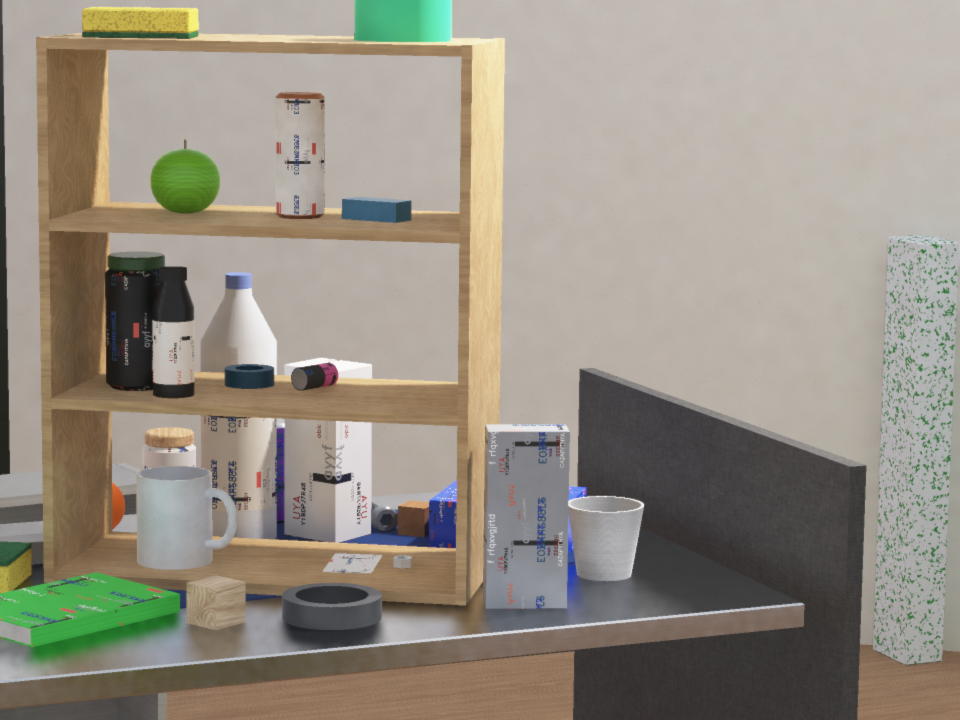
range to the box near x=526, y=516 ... 2.7 meters
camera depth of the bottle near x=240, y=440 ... 3.0 meters
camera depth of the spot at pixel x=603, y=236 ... 6.0 meters
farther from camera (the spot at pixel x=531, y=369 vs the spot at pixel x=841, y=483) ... The spot at pixel x=531, y=369
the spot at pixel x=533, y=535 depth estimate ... 2.7 meters
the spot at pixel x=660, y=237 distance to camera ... 6.0 meters
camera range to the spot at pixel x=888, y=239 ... 5.8 meters
